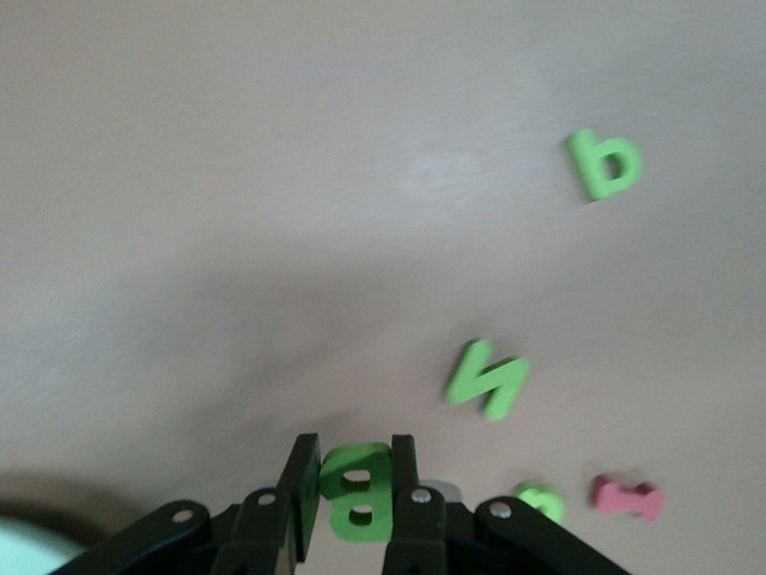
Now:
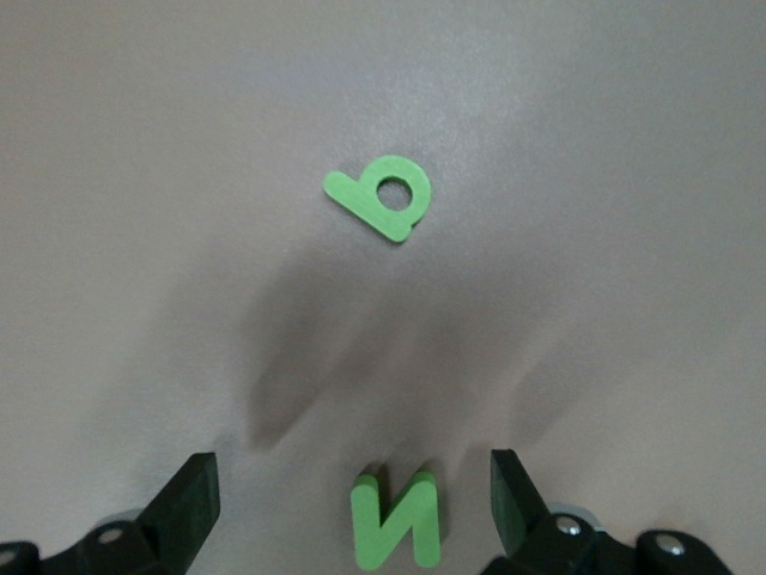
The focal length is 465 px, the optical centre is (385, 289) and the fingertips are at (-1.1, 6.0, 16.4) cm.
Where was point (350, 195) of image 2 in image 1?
[583, 152]
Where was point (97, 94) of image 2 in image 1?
out of view
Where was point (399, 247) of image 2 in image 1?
[588, 203]
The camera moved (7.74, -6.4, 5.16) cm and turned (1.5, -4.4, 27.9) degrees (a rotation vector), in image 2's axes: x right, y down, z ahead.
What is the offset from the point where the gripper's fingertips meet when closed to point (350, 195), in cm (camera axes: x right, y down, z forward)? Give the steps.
Same point in image 1: (583, 152)
Lens distortion: small
Corrected for the turn = (583, 152) rotated by (-1.5, 4.4, -27.9) degrees = (536, 74)
Shift in x = 536 − 350 = 186 px
Pixels from centre = 536 − 385 = 151 px
Depth = (focal length × move right − pixels from centre × move ahead) ÷ shift = (465 × 7.74 − 151 × 5.16) ÷ 186 = (3599.1 − 779.16) ÷ 186 = 2819.94 ÷ 186 = 15.2 cm
Right of the camera = (x − centre x) × depth ÷ focal length = (350 − 385) × 15.2 ÷ 465 = -1.1 cm
Down from the camera = (y − centre y) × depth ÷ focal length = (195 − 289) × 15.2 ÷ 465 = -3.1 cm
Offset = (right, down, depth) − fingertips = (-1.1, -3.1, 15.2) − (-1.1, 6.0, 16.4) = (0.0, -9.1, -1.2) cm
Between the fingers? no
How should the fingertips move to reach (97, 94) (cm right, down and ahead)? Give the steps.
Same point in image 1: out of view, so can't triangulate
Estimated depth ≈ 15.2 cm
Right of the camera ≈ -9.6 cm
Down from the camera ≈ -6.5 cm
Offset = (right, down, depth) − fingertips = (-9.6, -6.5, 15.2) − (-1.1, 6.0, 16.4) = (-8.5, -12.5, -1.2) cm
Between the fingers? no
